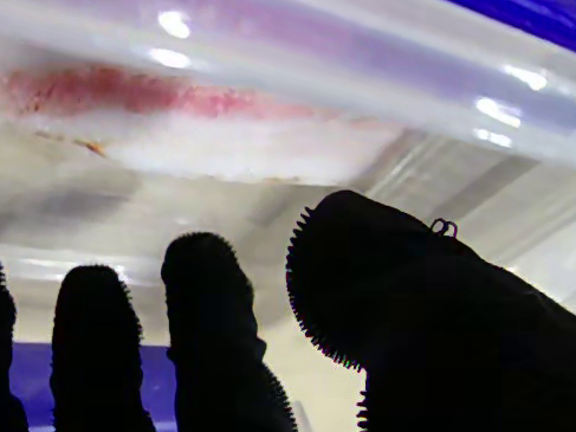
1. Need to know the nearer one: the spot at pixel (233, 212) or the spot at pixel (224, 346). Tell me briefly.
The spot at pixel (224, 346) is nearer the lens.
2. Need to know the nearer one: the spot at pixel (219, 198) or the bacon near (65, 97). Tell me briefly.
The bacon near (65, 97) is nearer the lens.
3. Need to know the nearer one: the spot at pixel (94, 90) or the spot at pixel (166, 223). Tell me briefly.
The spot at pixel (94, 90) is nearer the lens.
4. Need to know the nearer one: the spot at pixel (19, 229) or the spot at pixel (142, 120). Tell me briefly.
The spot at pixel (142, 120) is nearer the lens.
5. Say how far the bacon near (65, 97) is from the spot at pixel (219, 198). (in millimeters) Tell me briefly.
Approximately 69 millimetres.
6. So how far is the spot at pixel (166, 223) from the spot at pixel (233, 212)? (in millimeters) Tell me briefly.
Around 20 millimetres.
